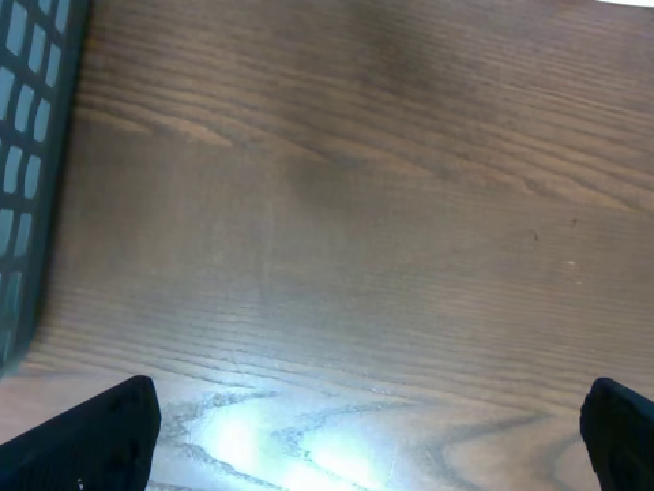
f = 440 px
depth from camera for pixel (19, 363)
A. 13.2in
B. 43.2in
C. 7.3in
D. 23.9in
A
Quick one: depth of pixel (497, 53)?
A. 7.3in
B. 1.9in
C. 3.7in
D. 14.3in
D
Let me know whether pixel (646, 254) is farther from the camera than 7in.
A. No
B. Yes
B
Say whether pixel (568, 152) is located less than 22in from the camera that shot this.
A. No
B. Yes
B
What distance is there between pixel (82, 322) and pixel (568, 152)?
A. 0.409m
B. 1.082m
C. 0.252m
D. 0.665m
A
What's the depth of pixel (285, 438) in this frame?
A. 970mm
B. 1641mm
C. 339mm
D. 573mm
C
